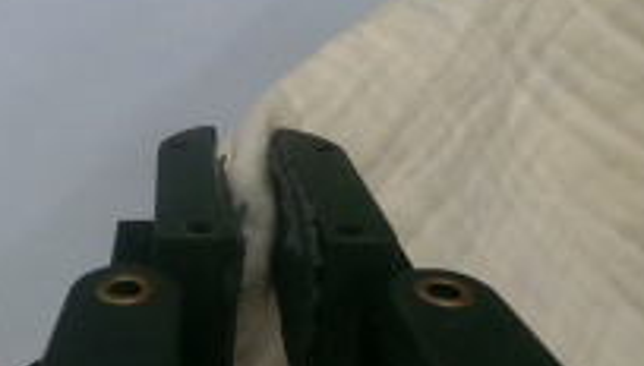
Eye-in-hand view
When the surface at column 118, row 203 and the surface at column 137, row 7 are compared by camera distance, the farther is the surface at column 137, row 7.
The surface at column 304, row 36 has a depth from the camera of 29.6 centimeters.
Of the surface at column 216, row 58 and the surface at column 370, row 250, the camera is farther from the surface at column 216, row 58.
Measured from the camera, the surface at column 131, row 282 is 7.8 centimeters away.
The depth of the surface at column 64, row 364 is 6.3 centimeters.
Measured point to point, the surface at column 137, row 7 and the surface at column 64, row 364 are 25.5 centimeters apart.
